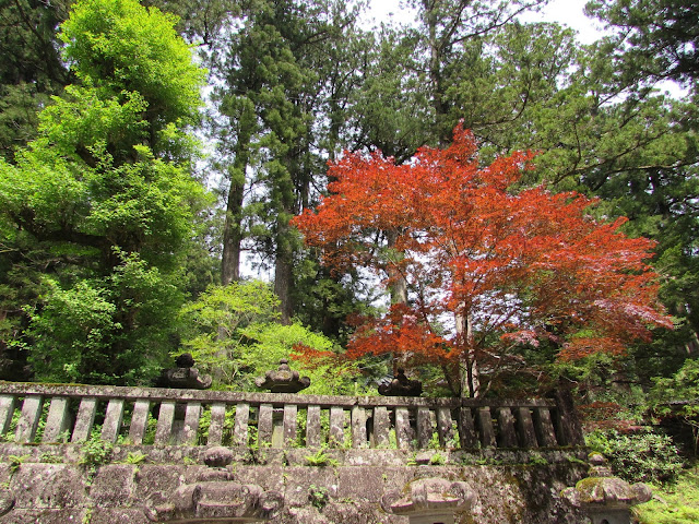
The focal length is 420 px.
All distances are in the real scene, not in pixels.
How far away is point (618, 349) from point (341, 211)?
14.2ft

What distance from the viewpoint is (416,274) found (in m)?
6.72

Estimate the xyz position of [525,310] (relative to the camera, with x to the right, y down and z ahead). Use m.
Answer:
(2.32, 0.64, 5.57)

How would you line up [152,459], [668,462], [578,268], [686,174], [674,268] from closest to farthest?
1. [152,459]
2. [578,268]
3. [668,462]
4. [674,268]
5. [686,174]

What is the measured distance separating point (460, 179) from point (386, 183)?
1.14 metres

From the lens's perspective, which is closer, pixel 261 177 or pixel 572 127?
pixel 572 127

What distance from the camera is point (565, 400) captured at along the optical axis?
5.80 metres

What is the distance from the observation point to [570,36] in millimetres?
13539

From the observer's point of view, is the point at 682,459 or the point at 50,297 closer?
the point at 50,297

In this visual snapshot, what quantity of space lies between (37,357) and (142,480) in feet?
10.4

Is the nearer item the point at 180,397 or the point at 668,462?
the point at 180,397

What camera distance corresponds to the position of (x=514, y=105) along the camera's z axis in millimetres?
12719

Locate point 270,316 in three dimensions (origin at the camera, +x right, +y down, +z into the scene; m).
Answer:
(-2.16, 1.47, 11.54)

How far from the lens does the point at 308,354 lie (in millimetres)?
6191

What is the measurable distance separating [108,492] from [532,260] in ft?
17.4

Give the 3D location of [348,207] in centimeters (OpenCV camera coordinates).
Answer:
(-1, -83, 652)

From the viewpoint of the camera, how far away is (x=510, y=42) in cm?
1309

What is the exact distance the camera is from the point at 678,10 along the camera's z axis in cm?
876

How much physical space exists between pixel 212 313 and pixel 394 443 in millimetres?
4939

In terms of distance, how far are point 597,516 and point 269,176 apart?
39.0 ft

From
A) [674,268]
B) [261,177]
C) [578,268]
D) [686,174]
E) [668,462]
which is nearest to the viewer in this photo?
[578,268]

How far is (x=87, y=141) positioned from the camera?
672cm

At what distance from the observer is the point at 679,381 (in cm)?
780
